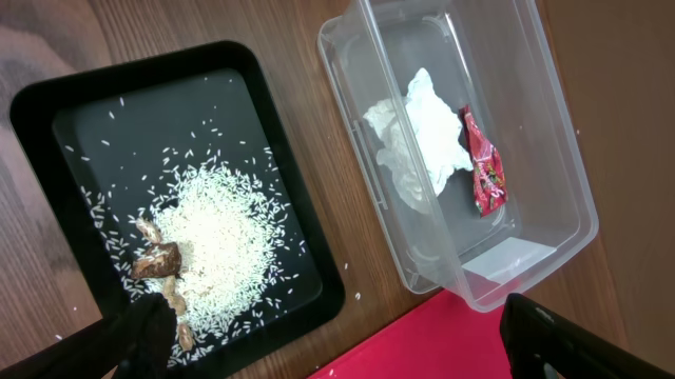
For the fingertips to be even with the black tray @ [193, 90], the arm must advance 25.8 cm.
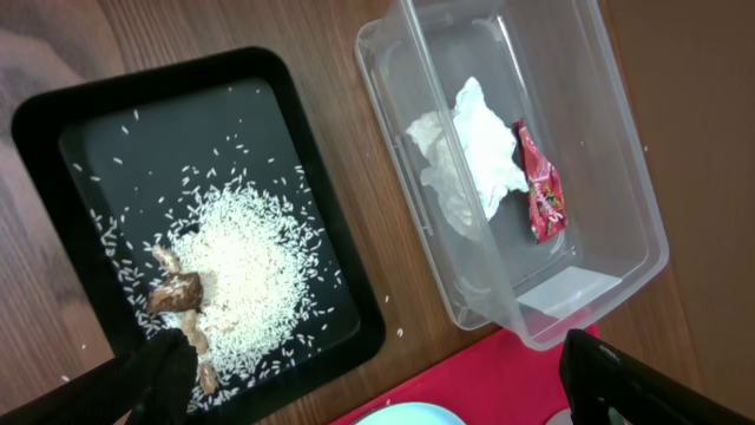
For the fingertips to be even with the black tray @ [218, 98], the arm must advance 26.3 cm.
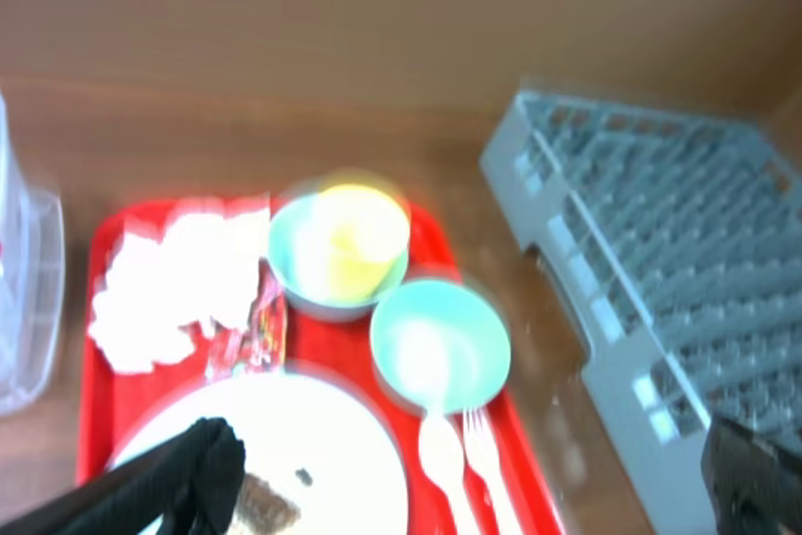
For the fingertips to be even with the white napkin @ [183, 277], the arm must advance 25.8 cm.
